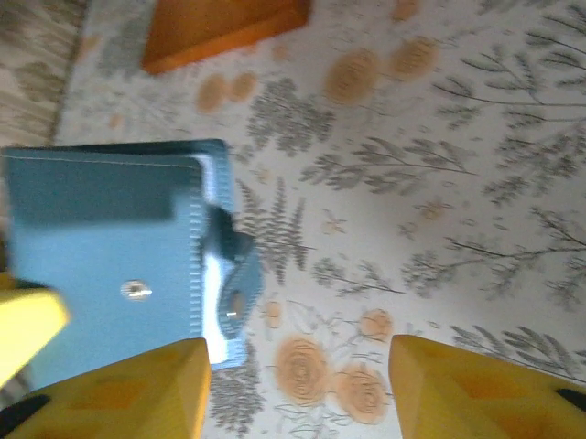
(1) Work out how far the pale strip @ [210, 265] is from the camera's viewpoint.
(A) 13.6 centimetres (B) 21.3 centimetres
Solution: (A) 13.6 centimetres
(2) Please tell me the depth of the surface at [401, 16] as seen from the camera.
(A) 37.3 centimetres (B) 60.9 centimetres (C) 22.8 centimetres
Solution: (C) 22.8 centimetres
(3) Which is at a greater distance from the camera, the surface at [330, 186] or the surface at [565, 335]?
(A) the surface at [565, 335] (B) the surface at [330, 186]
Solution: (B) the surface at [330, 186]
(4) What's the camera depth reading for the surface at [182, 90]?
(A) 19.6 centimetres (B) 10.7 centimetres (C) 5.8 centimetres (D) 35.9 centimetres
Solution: (D) 35.9 centimetres
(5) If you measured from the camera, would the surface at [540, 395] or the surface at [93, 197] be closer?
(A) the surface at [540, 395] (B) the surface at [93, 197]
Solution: (A) the surface at [540, 395]
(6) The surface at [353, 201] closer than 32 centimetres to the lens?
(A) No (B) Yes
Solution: (B) Yes
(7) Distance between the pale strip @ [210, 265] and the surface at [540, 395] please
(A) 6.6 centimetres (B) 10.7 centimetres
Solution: (B) 10.7 centimetres
